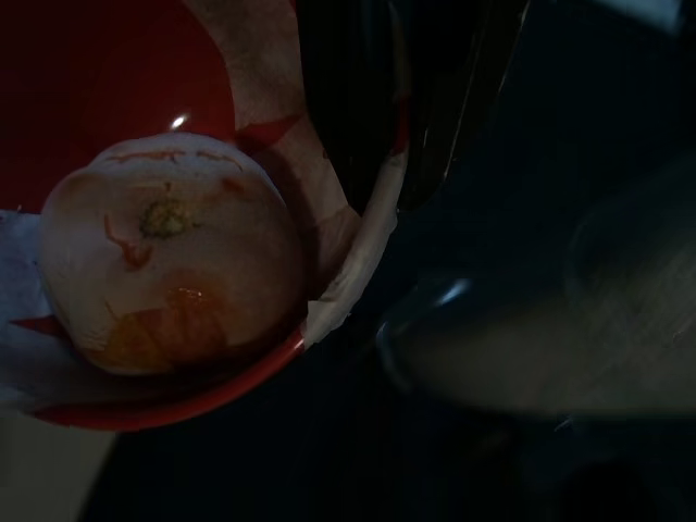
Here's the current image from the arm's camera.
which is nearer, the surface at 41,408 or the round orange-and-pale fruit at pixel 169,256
the surface at 41,408
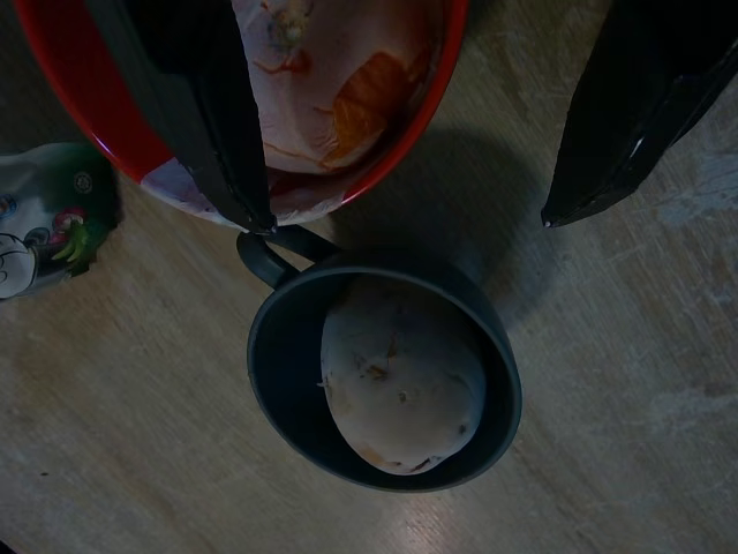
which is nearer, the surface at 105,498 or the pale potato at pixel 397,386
the pale potato at pixel 397,386
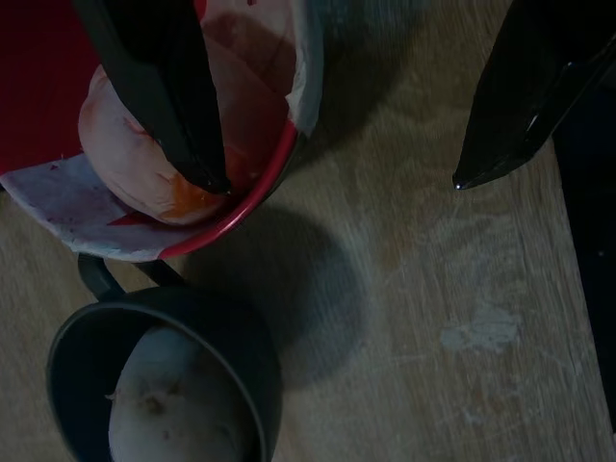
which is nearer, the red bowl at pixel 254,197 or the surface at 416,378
the red bowl at pixel 254,197
